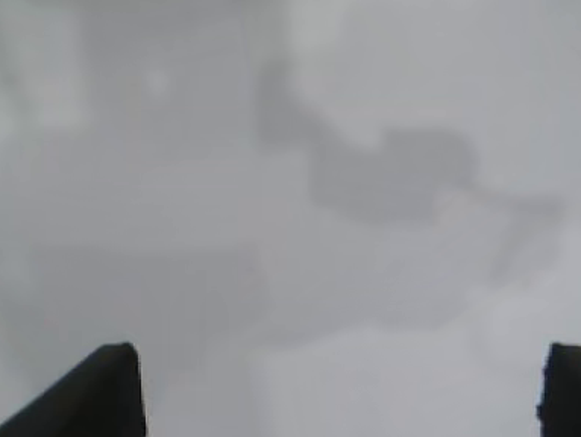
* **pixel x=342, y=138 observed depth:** 21.0 cm
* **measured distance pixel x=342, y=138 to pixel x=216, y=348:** 7.2 cm
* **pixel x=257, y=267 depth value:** 22.2 cm
